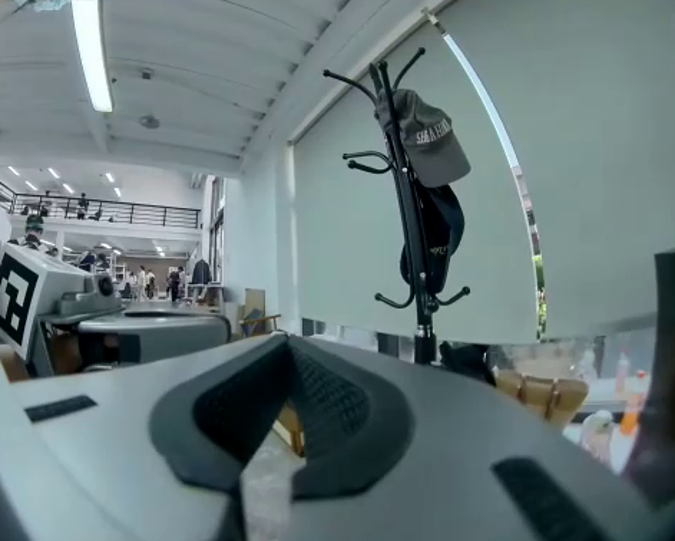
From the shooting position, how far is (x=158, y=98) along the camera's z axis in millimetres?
1243

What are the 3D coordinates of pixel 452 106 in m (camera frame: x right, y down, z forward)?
(0.629, -0.794, 0.886)

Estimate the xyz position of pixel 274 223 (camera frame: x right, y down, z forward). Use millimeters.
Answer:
(-598, -447, 1962)

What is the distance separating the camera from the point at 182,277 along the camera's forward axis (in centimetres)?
300.0

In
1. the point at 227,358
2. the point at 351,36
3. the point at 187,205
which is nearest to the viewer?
the point at 227,358

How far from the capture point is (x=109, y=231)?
225.5 cm

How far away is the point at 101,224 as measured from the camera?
84.74 inches

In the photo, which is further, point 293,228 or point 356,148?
point 293,228

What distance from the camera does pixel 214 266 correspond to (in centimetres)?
315.3

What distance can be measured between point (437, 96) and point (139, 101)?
2641mm

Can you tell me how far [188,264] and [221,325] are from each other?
151.14 inches

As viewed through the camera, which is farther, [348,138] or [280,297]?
[280,297]

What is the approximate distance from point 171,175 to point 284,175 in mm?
2462

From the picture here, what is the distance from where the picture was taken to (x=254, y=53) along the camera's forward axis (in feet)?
3.800

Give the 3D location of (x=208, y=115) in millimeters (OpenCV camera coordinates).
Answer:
(-1377, -1695, 1718)

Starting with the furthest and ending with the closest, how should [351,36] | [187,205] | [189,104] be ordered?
1. [187,205]
2. [189,104]
3. [351,36]

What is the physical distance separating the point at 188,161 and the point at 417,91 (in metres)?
2.774

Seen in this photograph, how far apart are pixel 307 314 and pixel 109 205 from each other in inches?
144.34

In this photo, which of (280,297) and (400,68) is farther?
(280,297)

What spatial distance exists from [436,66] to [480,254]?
1.050m

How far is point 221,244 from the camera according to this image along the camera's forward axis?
319.4 centimetres

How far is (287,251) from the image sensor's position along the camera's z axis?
1.994m

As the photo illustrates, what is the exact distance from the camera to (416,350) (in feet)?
1.584
